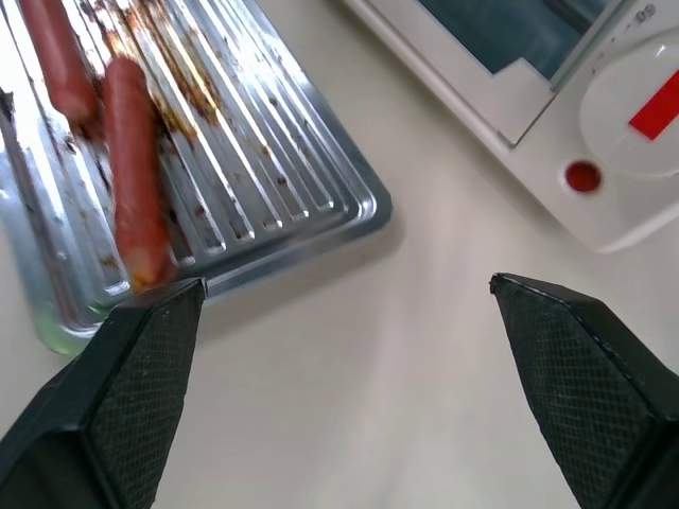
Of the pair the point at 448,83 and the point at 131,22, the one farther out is the point at 131,22.
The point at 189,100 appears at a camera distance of 7.9 in.
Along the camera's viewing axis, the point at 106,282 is 5.8 in out.
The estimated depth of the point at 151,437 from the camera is 2.7 in.
